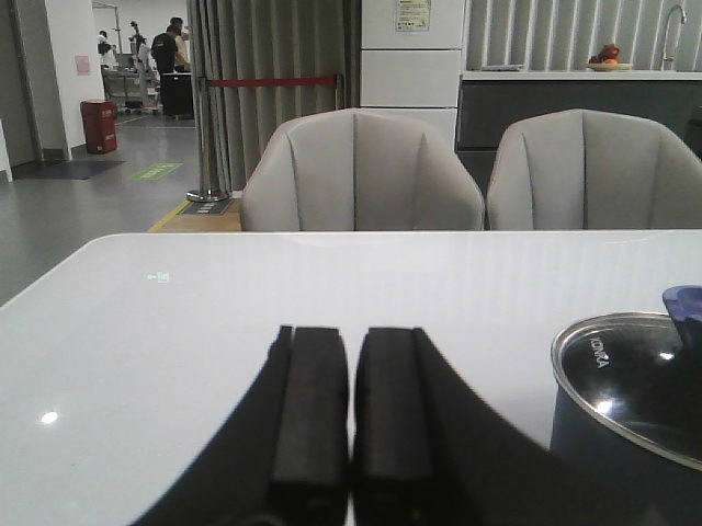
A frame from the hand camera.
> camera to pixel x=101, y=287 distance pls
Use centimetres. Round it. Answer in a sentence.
Pixel x=101, y=287 has a depth from the camera of 66 cm.
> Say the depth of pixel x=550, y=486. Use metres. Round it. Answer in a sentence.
Seen from the camera, pixel x=550, y=486 lies at a depth of 0.07 m.
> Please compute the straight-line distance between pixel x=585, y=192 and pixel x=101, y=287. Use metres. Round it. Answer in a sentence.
A string stretched from pixel x=585, y=192 to pixel x=101, y=287 would measure 0.98 m.
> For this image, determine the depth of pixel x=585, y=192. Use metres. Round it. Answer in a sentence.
The range from the camera to pixel x=585, y=192 is 1.18 m.
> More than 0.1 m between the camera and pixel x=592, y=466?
yes
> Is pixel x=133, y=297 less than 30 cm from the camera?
no
